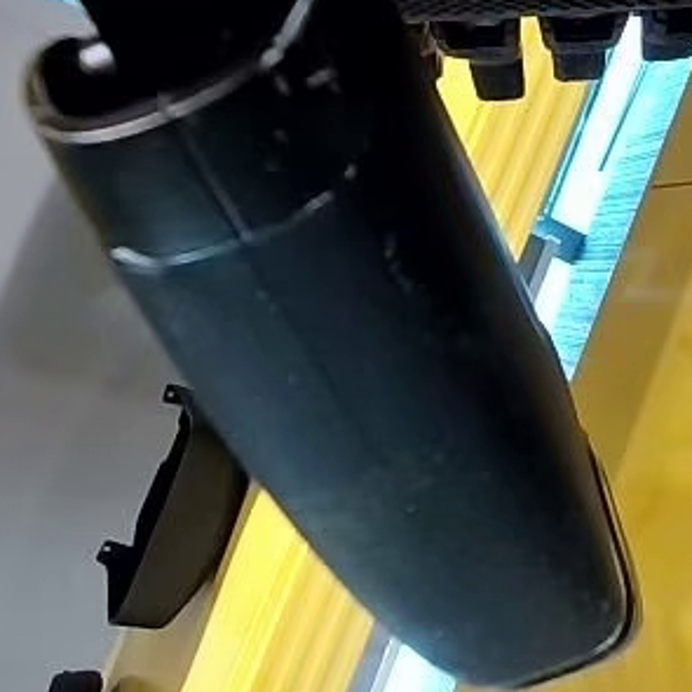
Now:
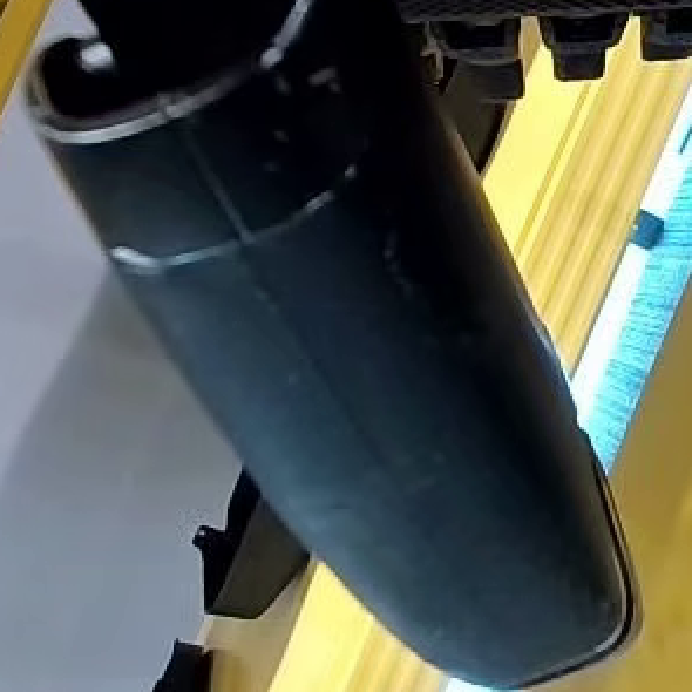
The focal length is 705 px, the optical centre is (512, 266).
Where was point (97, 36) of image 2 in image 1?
on the gripper
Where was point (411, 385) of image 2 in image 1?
on the gripper
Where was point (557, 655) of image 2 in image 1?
on the gripper
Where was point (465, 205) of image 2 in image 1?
on the gripper
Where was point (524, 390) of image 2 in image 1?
on the gripper
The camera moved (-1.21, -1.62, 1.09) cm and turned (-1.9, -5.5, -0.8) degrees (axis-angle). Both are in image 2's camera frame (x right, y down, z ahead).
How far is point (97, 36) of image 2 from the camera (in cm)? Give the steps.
Same point in image 1: it moves with the camera, so can't triangulate
Depth ≈ 5.3 cm
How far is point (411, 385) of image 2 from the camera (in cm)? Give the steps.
Same point in image 1: it moves with the camera, so can't triangulate
Depth ≈ 6.5 cm
